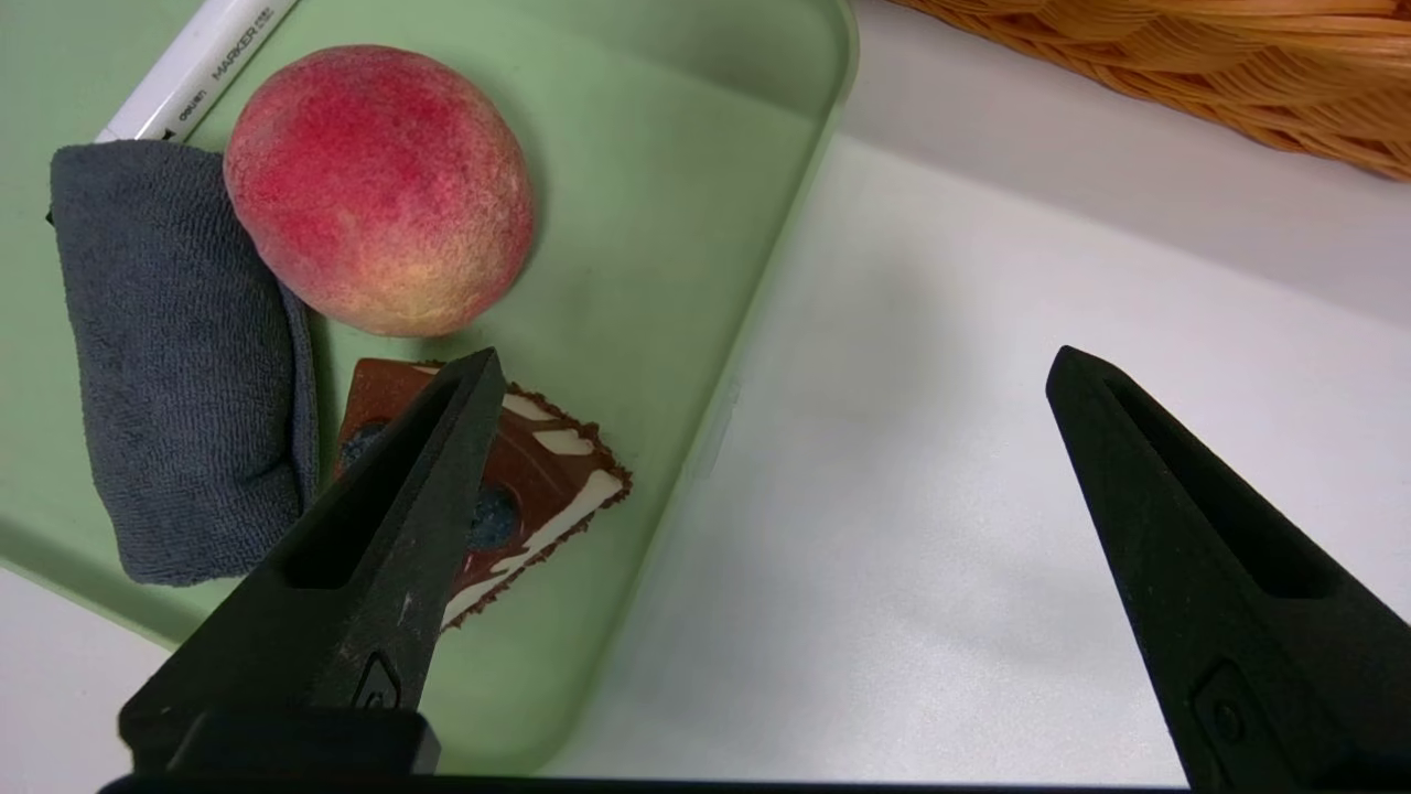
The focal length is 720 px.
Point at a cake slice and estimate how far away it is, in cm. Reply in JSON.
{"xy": [556, 478], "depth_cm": 17.7}
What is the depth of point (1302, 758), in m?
0.061
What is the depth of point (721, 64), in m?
0.226
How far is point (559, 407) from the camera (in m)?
0.212
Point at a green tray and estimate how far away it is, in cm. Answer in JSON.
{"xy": [668, 97], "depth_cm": 22.7}
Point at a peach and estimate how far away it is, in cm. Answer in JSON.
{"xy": [375, 161], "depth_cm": 16.2}
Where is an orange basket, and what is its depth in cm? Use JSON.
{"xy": [1281, 67], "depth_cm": 16.3}
